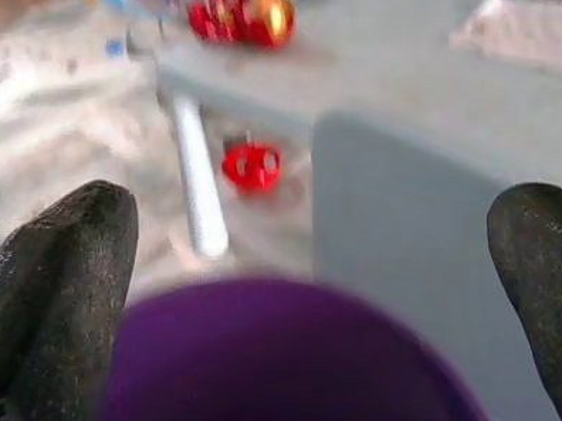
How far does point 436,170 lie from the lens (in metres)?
0.383

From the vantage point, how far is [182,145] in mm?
1052

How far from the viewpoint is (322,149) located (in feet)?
1.575

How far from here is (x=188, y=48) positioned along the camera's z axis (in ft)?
3.208

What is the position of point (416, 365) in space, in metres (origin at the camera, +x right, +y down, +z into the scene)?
(0.075, 0.086, 0.331)

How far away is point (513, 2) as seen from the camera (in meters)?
0.960

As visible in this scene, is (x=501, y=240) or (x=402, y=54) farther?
(x=402, y=54)

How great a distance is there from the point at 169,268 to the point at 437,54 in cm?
72.2

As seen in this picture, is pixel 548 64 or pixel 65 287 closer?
pixel 65 287

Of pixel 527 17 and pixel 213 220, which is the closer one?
pixel 527 17

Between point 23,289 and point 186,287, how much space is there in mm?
310

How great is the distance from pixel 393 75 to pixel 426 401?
1.916 ft

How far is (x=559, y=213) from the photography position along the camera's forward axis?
0.087 metres

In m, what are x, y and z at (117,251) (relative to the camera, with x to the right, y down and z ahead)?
(-0.025, 0.006, 0.087)

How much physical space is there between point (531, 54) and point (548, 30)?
0.272 ft

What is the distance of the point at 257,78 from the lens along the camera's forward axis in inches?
34.13

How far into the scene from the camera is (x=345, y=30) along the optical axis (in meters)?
0.955
